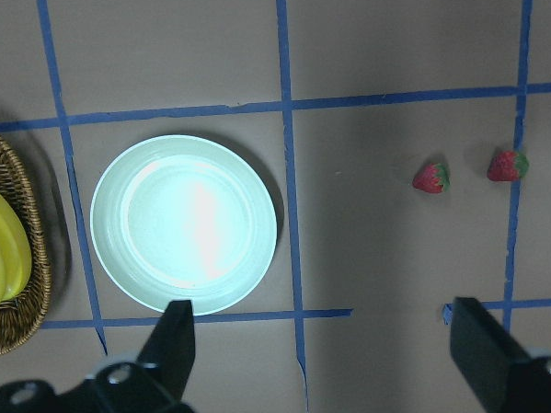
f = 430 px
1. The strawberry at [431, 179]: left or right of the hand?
right
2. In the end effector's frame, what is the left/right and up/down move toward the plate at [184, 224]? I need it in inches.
5.3 in to the left, 1.8 in down
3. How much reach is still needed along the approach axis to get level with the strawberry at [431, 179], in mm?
approximately 279 mm
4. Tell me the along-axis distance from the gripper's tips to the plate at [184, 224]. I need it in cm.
approximately 30.4 cm
